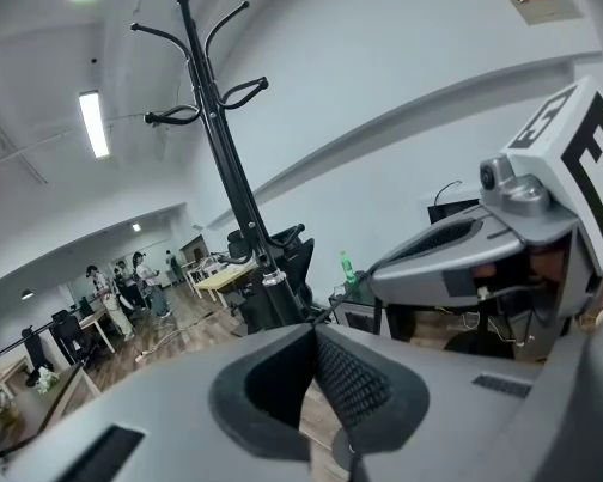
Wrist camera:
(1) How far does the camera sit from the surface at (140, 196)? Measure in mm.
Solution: about 2717 millimeters
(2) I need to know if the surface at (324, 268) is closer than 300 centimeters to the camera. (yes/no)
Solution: yes
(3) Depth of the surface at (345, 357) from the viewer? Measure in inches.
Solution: about 3 inches
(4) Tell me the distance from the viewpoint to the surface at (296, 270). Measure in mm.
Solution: about 1198 millimeters
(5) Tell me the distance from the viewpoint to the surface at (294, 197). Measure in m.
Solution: about 1.65 meters
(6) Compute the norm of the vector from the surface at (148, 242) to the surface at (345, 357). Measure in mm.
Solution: about 5782 millimeters
